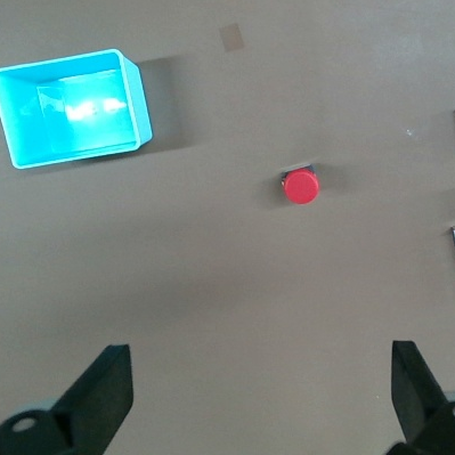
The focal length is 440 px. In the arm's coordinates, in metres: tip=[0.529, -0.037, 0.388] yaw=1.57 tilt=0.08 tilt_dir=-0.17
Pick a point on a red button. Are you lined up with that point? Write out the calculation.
Red button: at (300, 181)
Spot straight below the gripper: (286, 194)
Offset right in the picture ≈ 0.016 m
Offset up in the picture ≈ 0.013 m
Picture right, in the arm's axes = (cos(yaw), sin(yaw)) = (cos(1.57), sin(1.57)) = (0.001, 1.000)
Picture up, in the arm's axes = (-sin(yaw), cos(yaw)) = (-1.000, 0.001)
Move = offset right * picture right + offset up * picture up = 0.016 * (0.001, 1.000) + 0.013 * (-1.000, 0.001) = (-0.013, 0.016) m
New position = tip + move = (0.529, -0.037) + (-0.013, 0.016) = (0.516, -0.021) m
Distance to move = sqrt((-0.013)^2 + 0.016^2) = 0.021 m
Lined up (within 0.02 m)? 0.021 >= 0.02, so no
